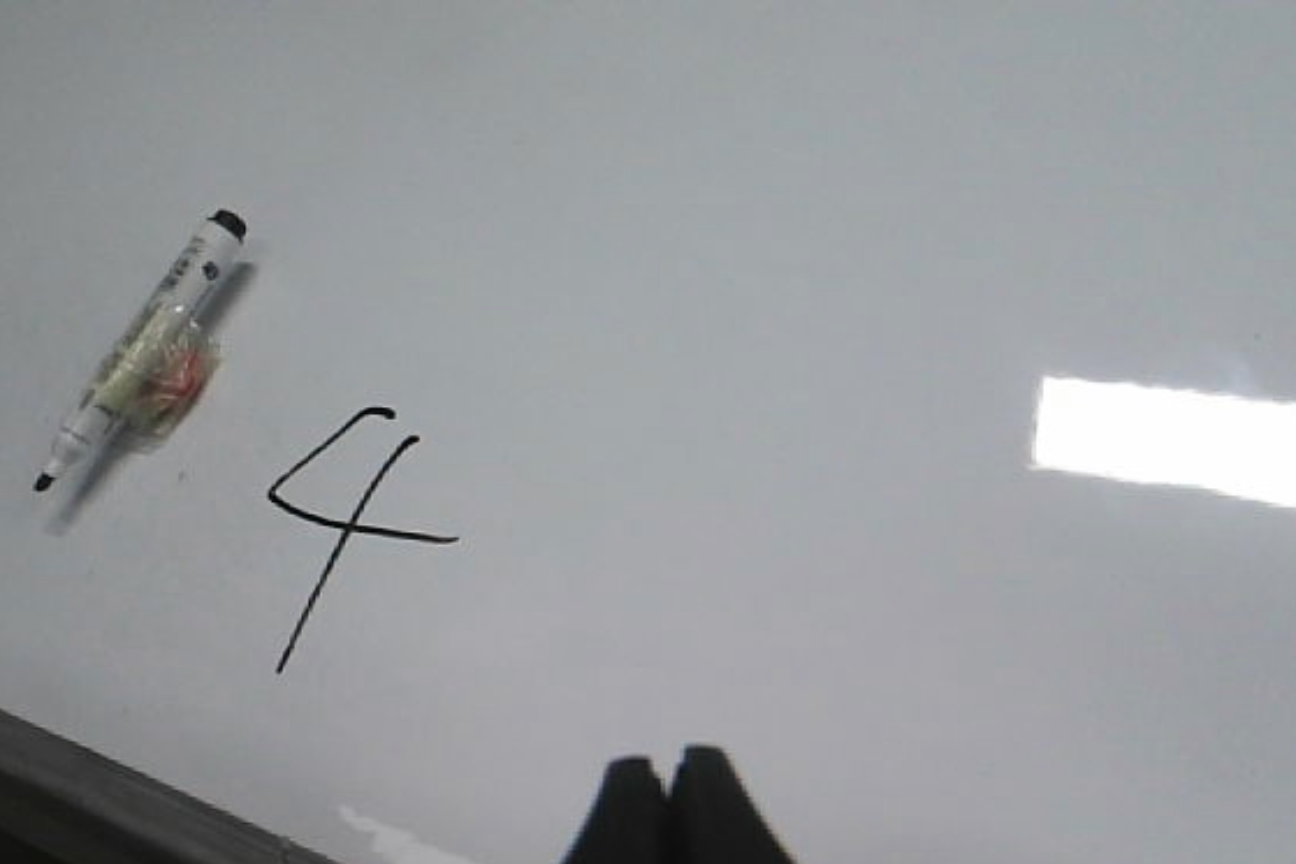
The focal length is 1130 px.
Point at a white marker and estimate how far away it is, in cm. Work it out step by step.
Location: (200, 267)
Edge pixels: (44, 490), (237, 215)
Span in the image = sqrt((237 - 44)**2 + (490 - 215)**2) = 336 px
Real span ~ 13.5 cm
Distance from the camera = focal length * real span / span in the image = 1130 * 13.5 / 336 = 45.4 cm
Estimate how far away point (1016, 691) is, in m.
0.299
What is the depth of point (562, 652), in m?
0.352
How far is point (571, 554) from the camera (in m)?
0.366
